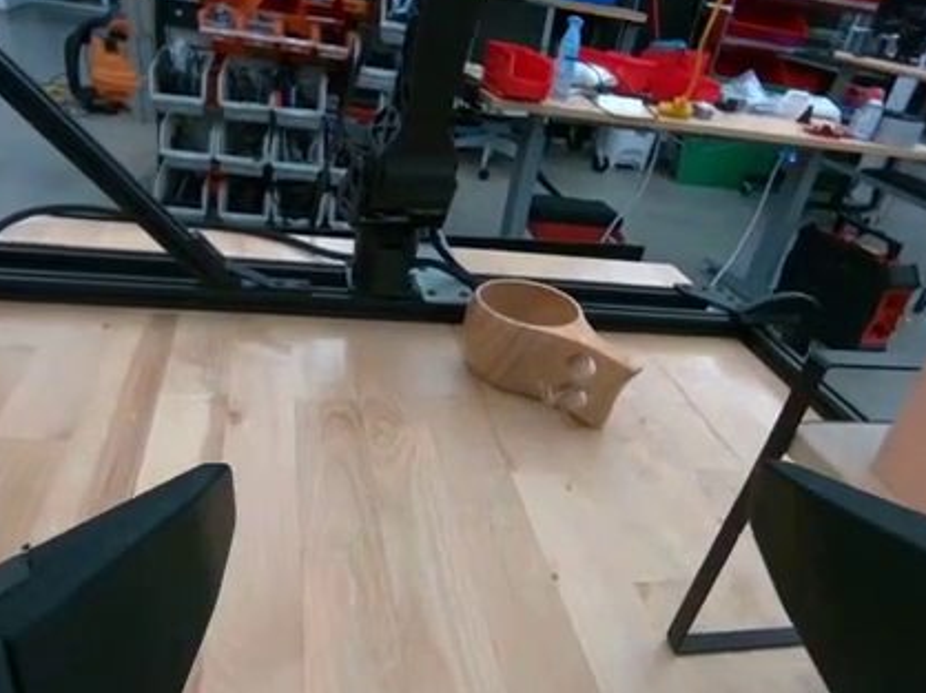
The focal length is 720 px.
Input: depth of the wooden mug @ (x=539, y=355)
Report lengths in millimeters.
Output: The camera is 534 mm from the wooden mug @ (x=539, y=355).
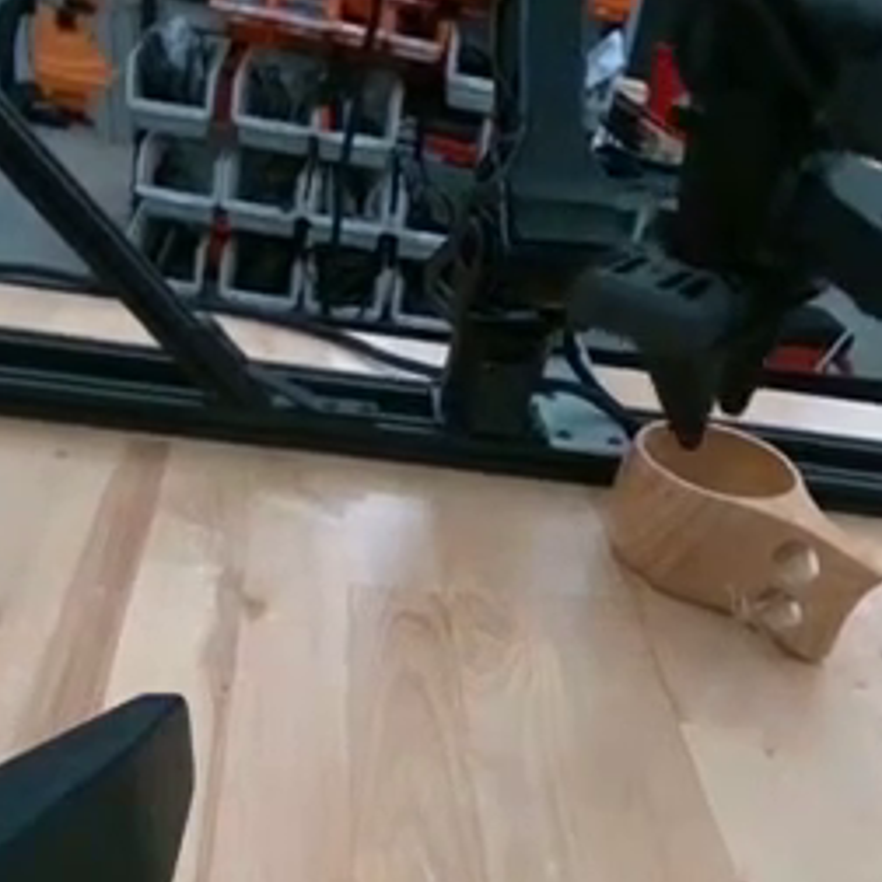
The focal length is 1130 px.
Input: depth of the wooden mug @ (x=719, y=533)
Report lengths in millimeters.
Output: The camera is 540 mm from the wooden mug @ (x=719, y=533).
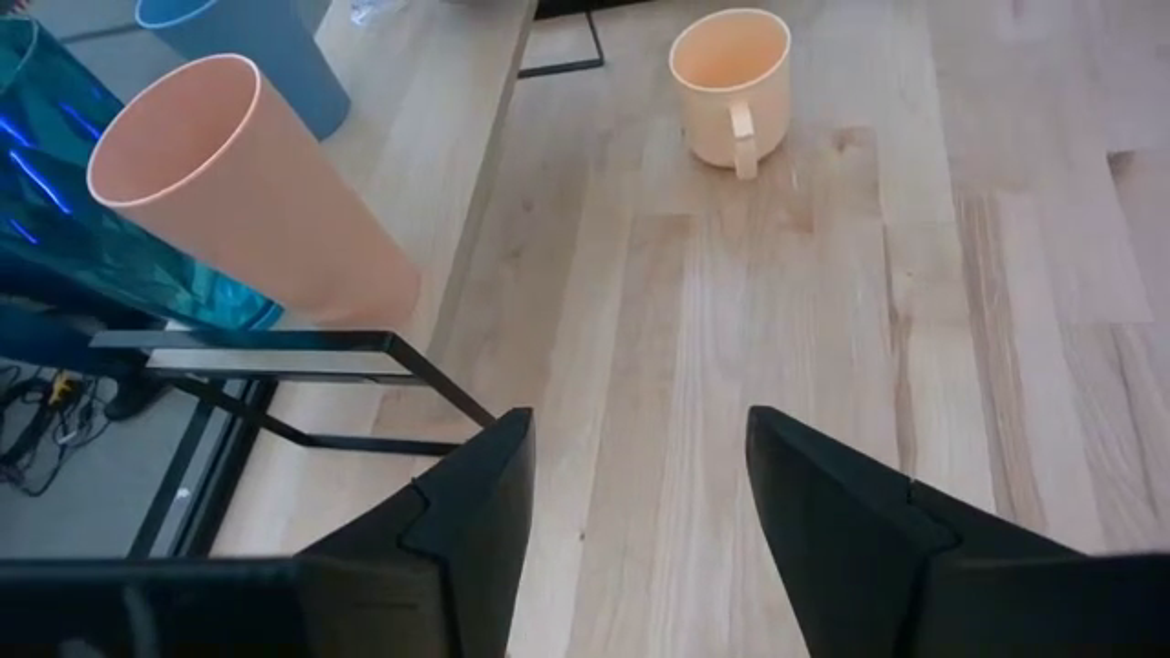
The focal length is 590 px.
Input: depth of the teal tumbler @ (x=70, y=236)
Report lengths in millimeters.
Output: The camera is 255 mm from the teal tumbler @ (x=70, y=236).
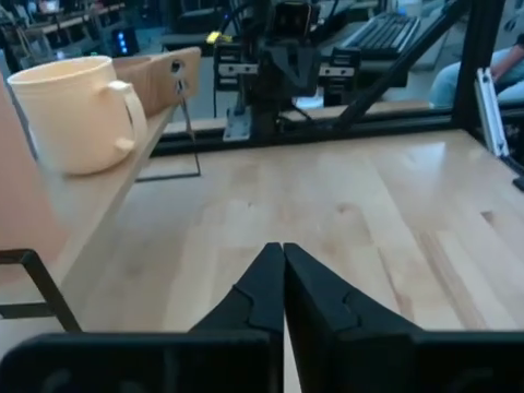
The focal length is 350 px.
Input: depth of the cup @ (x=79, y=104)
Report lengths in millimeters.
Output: The camera is 289 mm from the cup @ (x=79, y=104).
